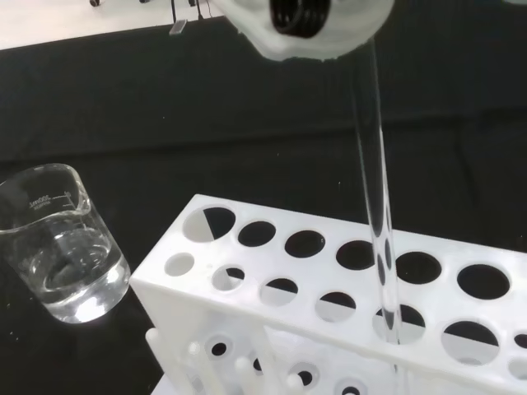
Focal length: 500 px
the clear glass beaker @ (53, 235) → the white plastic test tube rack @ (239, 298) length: 0.145 metres
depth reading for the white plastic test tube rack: 0.246 metres
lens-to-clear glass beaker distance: 0.321 metres
